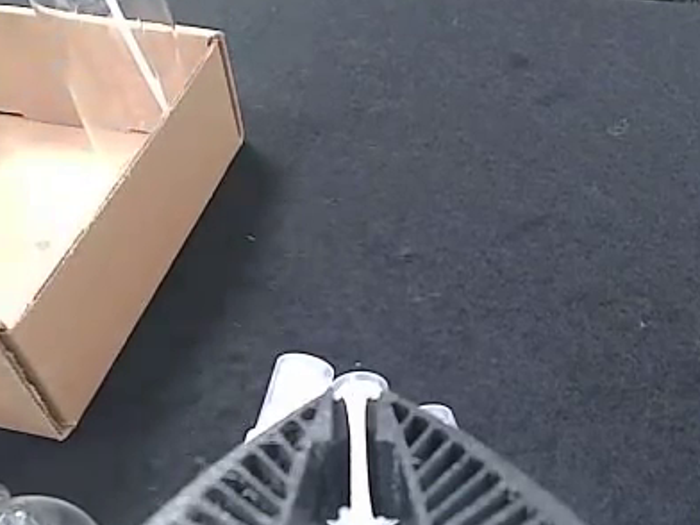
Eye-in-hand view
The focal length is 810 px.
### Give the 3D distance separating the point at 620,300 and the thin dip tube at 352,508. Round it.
17 cm

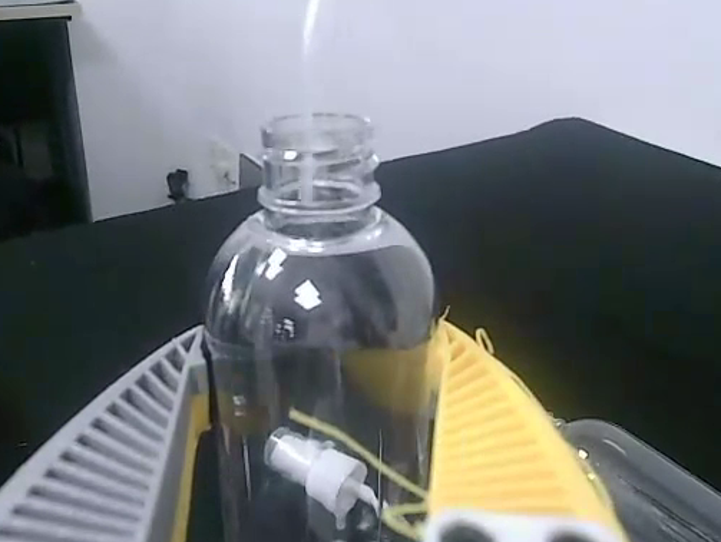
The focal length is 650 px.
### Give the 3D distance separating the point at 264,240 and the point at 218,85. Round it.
147 cm

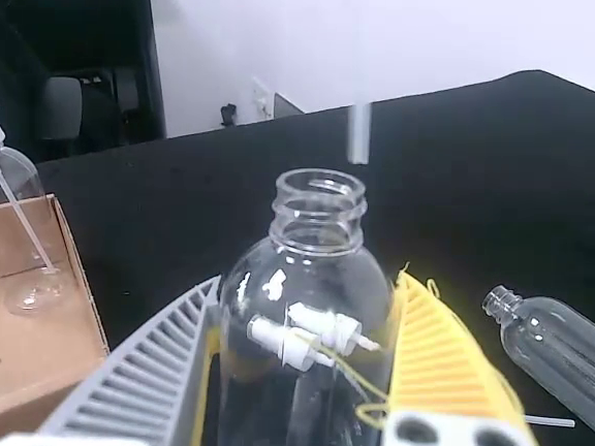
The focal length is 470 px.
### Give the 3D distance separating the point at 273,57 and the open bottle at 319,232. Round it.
131 cm

